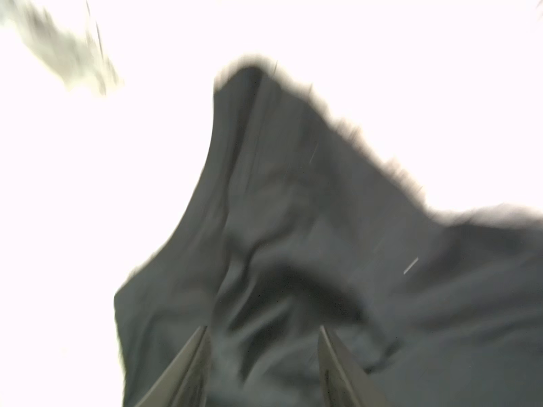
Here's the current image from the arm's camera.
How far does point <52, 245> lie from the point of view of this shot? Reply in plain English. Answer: Approximately 0.182 m.
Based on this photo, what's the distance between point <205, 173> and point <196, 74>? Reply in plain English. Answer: About 0.076 m apart.
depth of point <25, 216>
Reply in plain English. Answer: Estimated at 0.178 m.
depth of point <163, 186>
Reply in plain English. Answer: It's roughly 0.189 m from the lens.
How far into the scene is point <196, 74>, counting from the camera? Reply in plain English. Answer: Maybe 0.186 m.
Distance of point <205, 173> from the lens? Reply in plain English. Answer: The depth is 0.192 m.
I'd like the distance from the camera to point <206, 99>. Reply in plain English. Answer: Maybe 0.189 m.
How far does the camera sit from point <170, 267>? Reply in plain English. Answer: 0.194 m, roughly.
